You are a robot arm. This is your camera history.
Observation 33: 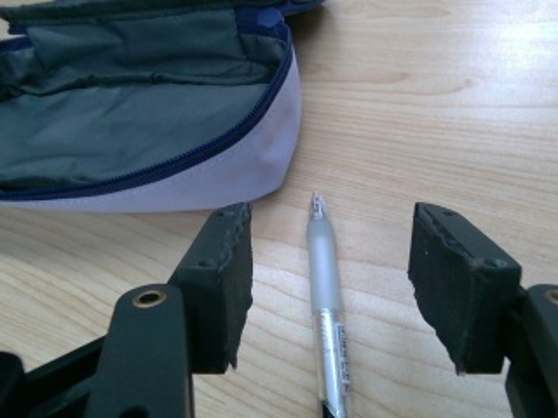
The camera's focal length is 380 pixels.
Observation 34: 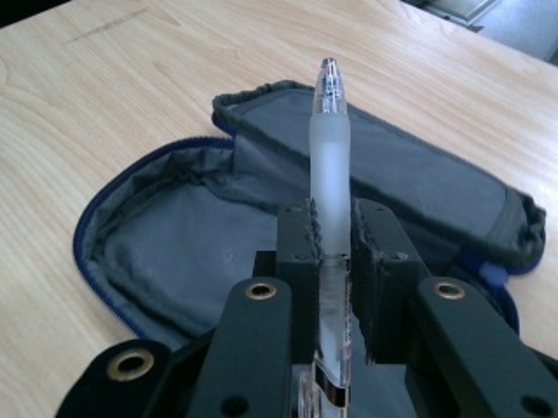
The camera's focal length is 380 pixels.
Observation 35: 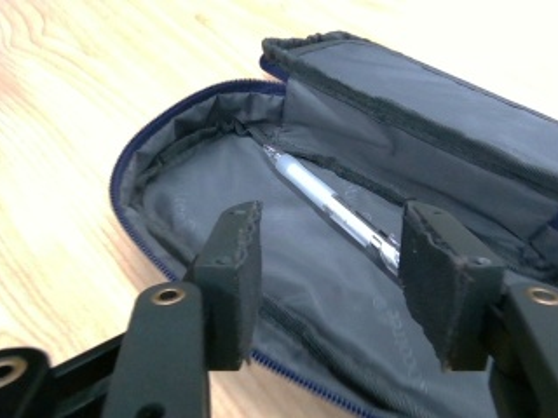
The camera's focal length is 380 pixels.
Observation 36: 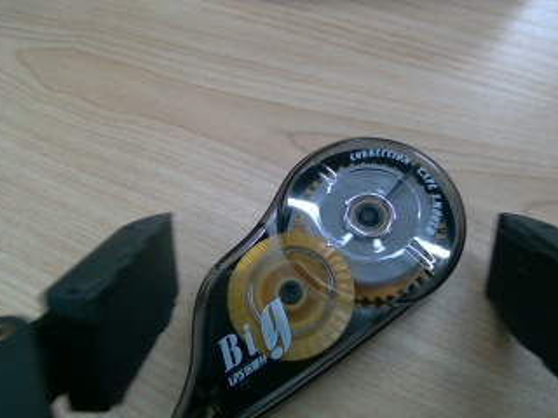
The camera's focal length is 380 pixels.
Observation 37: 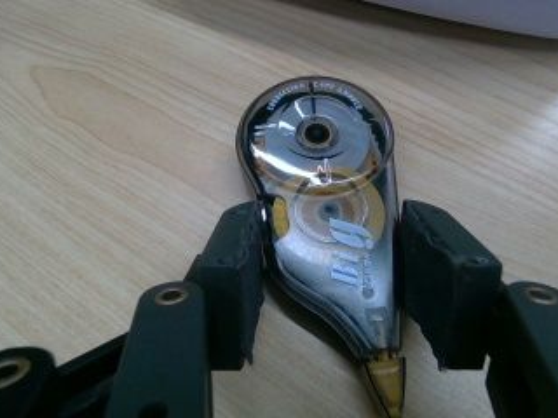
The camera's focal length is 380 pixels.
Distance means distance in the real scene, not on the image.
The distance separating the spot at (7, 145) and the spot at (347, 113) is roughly 12.4 cm.
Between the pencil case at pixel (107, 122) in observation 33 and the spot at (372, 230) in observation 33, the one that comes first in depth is the spot at (372, 230) in observation 33.
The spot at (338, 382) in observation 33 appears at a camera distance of 12.9 cm.
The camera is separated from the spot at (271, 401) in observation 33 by 13.8 cm.
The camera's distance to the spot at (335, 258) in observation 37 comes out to 8.7 cm.
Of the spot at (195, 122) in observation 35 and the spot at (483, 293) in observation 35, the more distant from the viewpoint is the spot at (195, 122) in observation 35.
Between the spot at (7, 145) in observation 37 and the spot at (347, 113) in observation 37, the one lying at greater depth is the spot at (7, 145) in observation 37.
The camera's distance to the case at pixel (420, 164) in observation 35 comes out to 18.6 cm.
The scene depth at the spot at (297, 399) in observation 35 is 15.8 cm.
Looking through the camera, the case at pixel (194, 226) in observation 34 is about 23.6 cm away.
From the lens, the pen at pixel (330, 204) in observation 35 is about 19.5 cm away.
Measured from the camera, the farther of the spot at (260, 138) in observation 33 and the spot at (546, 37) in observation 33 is the spot at (546, 37) in observation 33.
